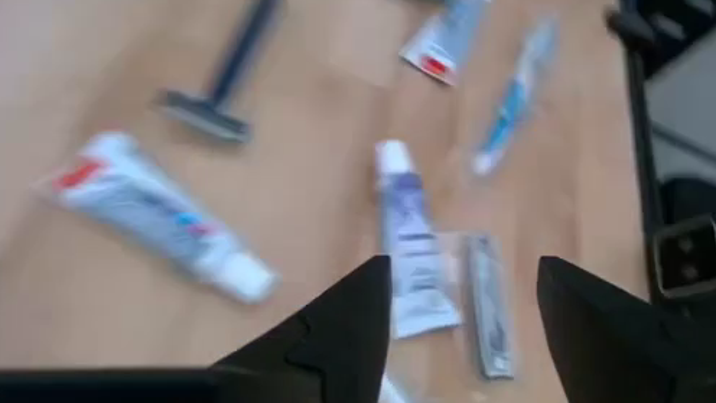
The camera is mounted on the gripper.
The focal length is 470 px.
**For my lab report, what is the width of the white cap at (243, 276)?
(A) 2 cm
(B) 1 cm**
(A) 2 cm

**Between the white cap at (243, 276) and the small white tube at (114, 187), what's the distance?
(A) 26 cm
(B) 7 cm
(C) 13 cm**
(B) 7 cm

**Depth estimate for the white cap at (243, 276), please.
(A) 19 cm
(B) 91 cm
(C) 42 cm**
(A) 19 cm

